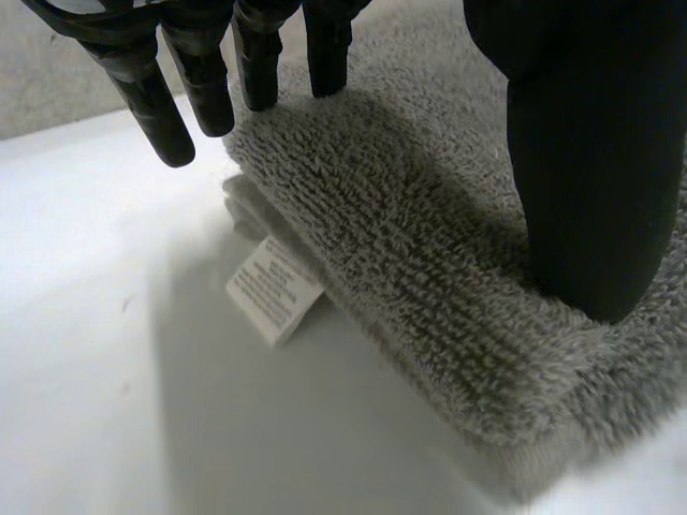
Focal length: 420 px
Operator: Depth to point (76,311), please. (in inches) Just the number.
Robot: 14.3
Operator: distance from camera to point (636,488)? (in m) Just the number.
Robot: 0.252
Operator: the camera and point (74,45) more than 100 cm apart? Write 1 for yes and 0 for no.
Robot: 0
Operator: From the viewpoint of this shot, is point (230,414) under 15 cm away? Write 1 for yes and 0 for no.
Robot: 0
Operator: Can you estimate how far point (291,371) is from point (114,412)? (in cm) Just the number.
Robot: 13.4
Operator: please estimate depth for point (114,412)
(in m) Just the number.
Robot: 0.312
